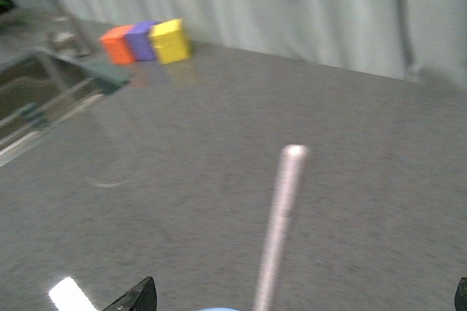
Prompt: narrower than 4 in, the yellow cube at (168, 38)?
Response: Yes

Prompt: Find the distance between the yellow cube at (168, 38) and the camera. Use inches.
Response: 28 in

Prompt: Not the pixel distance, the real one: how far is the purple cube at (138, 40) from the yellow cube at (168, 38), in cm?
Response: 9 cm

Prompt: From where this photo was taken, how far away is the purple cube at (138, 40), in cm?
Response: 76 cm

